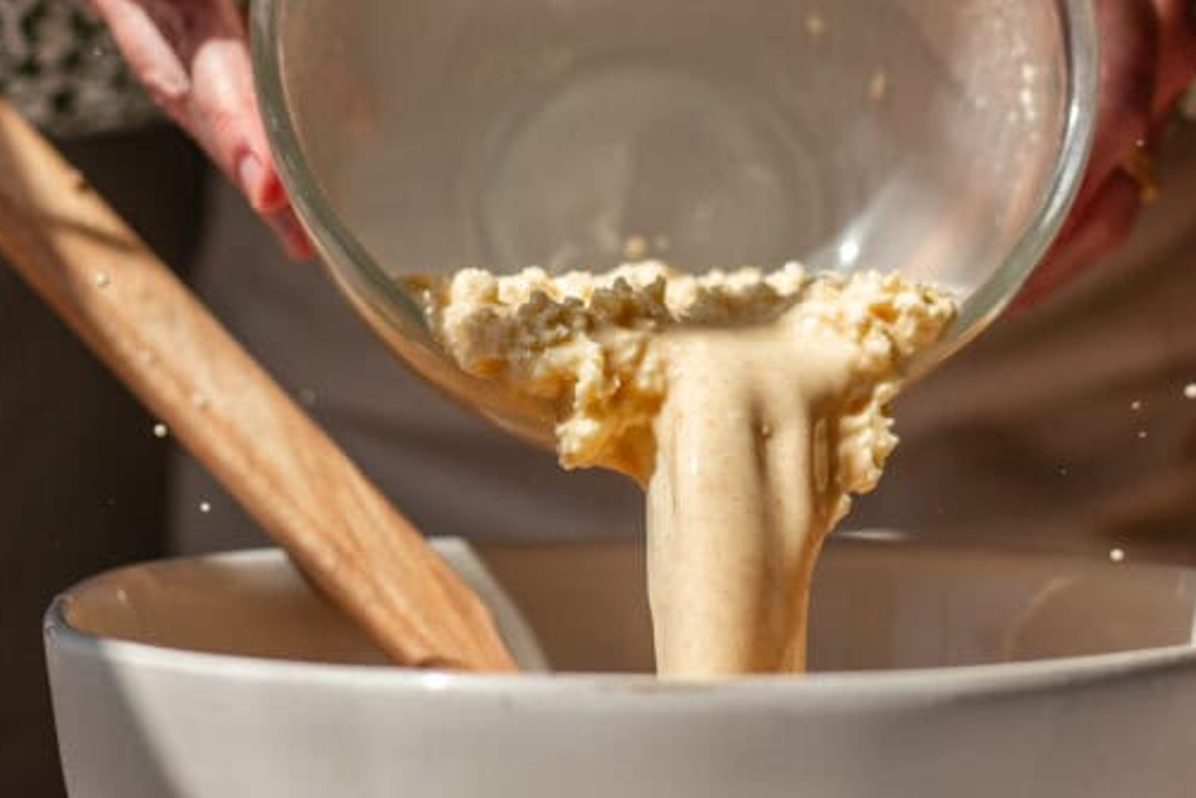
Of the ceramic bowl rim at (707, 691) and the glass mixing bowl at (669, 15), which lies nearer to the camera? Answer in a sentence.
Looking at the ceramic bowl rim at (707, 691) and the glass mixing bowl at (669, 15), what sits nearer the lens is the ceramic bowl rim.
